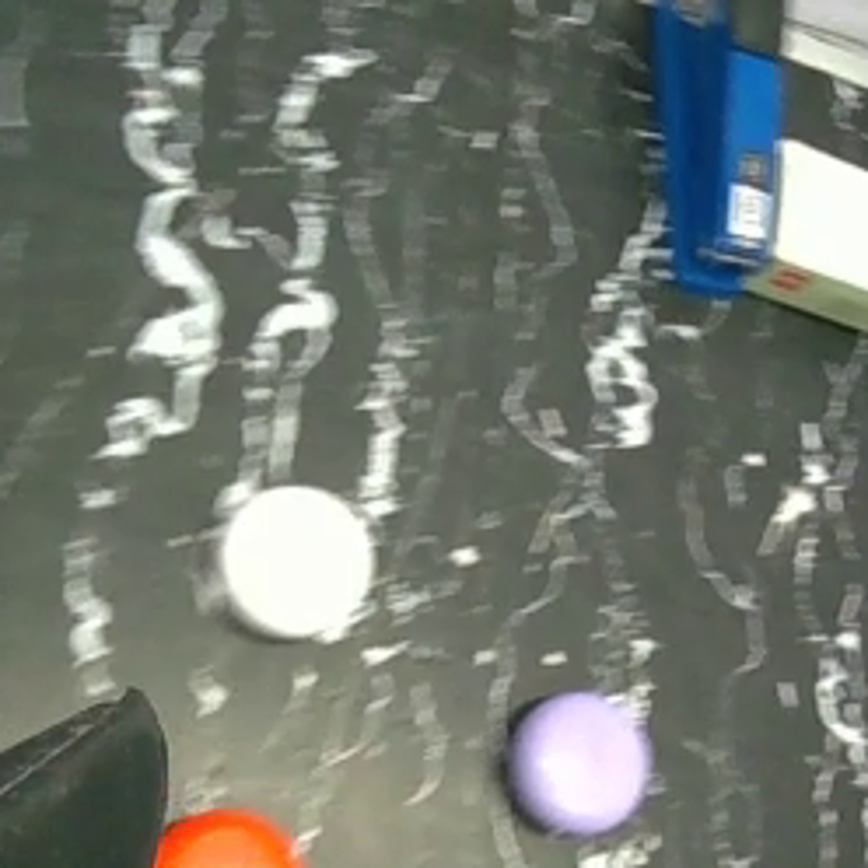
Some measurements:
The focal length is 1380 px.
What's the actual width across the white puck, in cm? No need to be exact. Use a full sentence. The width of the white puck is 5 centimeters.
